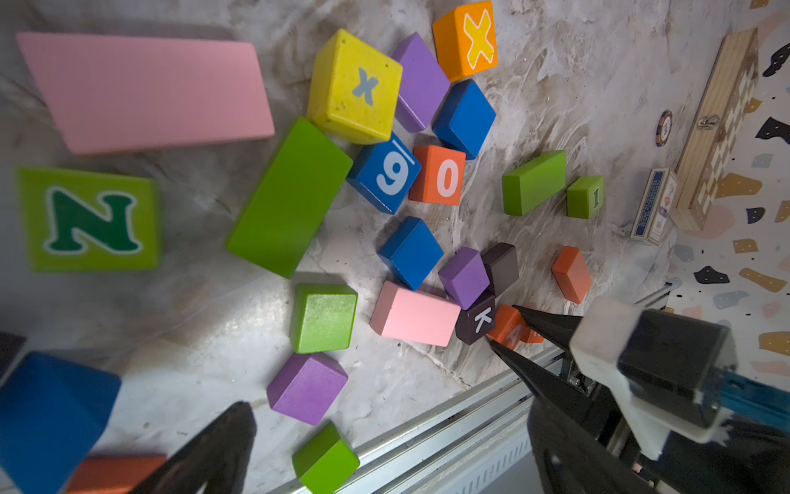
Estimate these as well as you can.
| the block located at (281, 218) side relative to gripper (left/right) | left |
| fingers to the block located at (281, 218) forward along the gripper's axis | 5.0 centimeters |
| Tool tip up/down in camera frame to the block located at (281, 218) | up |
